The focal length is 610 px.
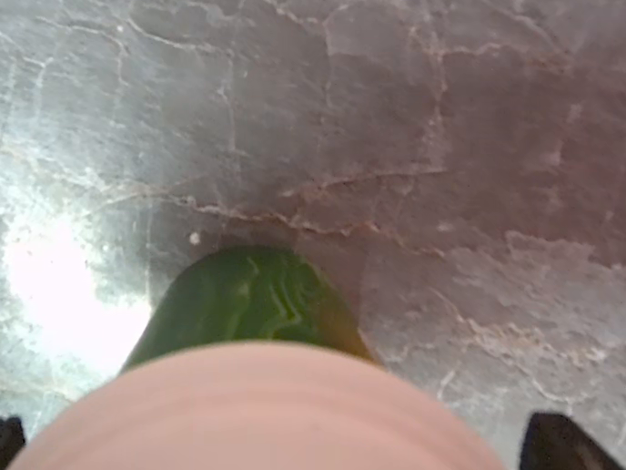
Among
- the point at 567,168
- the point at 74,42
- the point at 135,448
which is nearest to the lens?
the point at 135,448

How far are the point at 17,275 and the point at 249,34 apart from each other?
0.07 metres

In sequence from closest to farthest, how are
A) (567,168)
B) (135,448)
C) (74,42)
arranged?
1. (135,448)
2. (74,42)
3. (567,168)

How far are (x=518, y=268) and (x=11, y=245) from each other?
0.372 ft

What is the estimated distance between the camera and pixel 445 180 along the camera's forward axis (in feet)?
0.45

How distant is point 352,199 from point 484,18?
46 mm

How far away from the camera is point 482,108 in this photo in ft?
0.44

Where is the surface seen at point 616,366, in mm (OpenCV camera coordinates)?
(70, 27, 158)

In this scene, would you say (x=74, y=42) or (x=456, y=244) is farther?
(x=456, y=244)

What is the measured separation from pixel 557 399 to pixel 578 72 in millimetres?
73

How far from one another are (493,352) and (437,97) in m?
0.06

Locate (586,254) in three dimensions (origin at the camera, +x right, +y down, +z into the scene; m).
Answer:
(0.061, 0.003, 0.148)

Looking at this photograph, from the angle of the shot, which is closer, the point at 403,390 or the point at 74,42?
the point at 403,390

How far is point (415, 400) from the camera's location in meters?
0.08

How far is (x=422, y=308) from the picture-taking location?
0.486ft

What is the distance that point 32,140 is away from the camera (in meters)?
0.12

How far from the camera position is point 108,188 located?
0.429 feet

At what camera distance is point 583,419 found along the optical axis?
0.532 ft

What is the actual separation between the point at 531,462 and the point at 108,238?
0.292ft

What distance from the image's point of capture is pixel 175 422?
0.226 feet

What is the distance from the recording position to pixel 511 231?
14.4 cm

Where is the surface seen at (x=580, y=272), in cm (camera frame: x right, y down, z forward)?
(6.0, 0.6, 14.9)

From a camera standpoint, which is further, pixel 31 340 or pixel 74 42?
pixel 31 340
